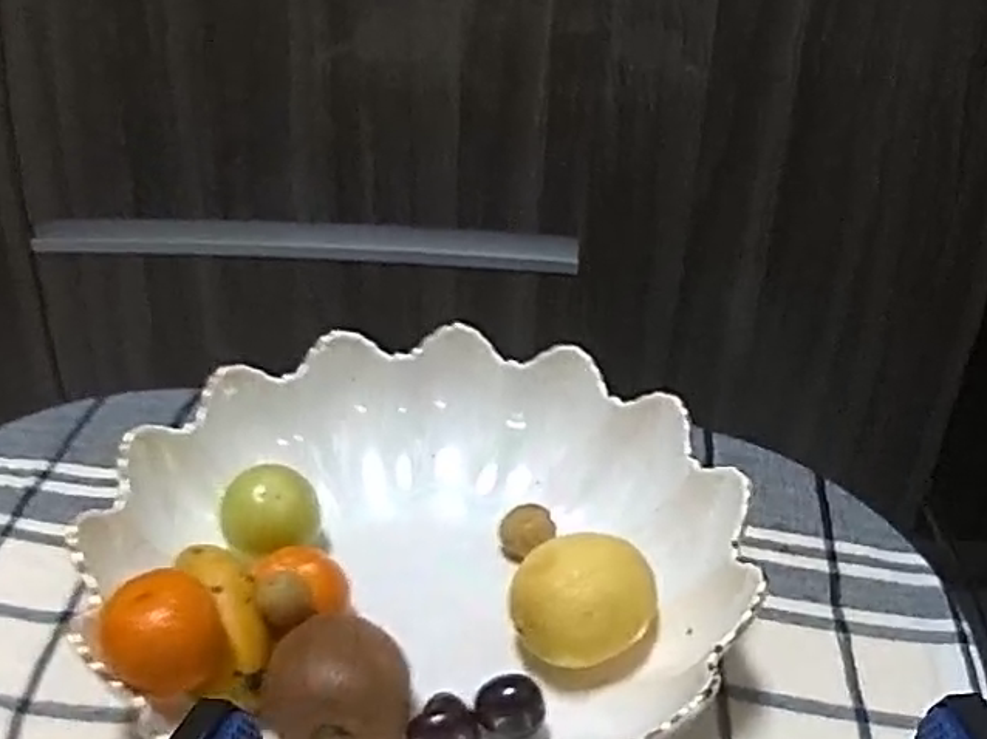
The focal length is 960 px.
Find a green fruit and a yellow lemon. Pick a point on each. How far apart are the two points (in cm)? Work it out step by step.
Green fruit: at (273, 507), depth ≈ 40.7 cm
Yellow lemon: at (585, 600), depth ≈ 36.9 cm
Difference in the image plane ≈ 14.2 cm
Depth difference = 40.7 - 36.9 = 3.8 cm
Total distance = sqrt(difference in the image plane^2 + depth difference^2) = sqrt(14.2^2 + 3.8^2) = 14.7 cm
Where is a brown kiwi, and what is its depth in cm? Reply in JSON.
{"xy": [338, 682], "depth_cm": 32.6}
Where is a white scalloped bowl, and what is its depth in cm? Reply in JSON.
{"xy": [420, 419], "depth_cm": 48.7}
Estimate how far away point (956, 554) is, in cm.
93.0
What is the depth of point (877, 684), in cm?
41.0
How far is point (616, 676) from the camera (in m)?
0.39
